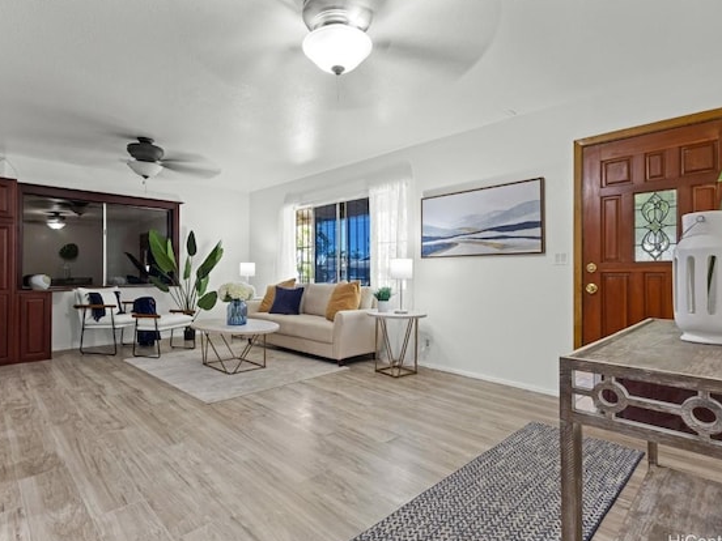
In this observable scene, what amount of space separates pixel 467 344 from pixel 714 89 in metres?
2.70

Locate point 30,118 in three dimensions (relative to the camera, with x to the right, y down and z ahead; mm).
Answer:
(-2989, -1381, 3623)

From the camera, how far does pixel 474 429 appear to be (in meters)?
2.72

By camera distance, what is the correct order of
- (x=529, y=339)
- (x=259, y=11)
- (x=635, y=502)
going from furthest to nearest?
1. (x=529, y=339)
2. (x=259, y=11)
3. (x=635, y=502)

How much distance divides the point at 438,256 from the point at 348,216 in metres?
1.71

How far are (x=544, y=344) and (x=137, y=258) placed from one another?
5.56 m

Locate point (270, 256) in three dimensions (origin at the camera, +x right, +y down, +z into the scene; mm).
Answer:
(-1556, -238, 6899)

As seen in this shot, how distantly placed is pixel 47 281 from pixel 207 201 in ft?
8.36

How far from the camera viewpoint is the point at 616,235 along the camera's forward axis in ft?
10.2

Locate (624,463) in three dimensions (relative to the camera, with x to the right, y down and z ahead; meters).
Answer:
(1.44, 1.05, 2.22)

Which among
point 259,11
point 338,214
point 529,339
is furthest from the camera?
point 338,214

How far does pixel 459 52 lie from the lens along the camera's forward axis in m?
2.57

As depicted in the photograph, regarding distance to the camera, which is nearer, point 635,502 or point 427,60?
point 635,502

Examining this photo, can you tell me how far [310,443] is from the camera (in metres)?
2.49

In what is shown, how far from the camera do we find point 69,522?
1.69 m

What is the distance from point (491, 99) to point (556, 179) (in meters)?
0.88

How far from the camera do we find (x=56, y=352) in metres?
5.14

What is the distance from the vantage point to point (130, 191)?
5864 mm

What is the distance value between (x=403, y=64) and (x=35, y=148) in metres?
4.36

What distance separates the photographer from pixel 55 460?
2226mm

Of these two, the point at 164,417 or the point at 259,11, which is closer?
the point at 259,11

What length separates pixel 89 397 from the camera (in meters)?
3.32
